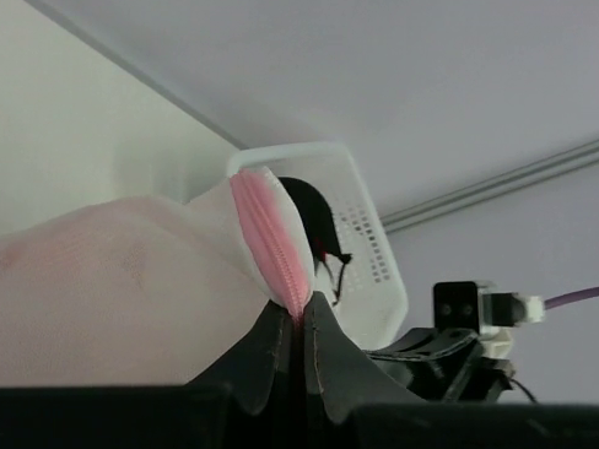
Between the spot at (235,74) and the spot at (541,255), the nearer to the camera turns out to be the spot at (235,74).
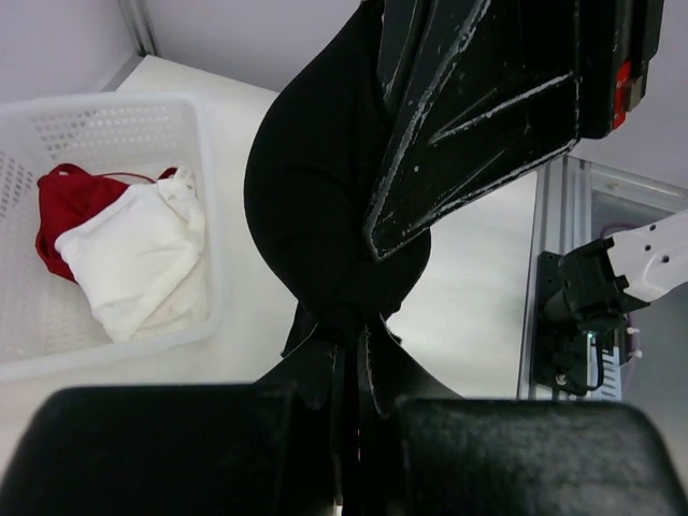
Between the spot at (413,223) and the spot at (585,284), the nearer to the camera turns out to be the spot at (413,223).
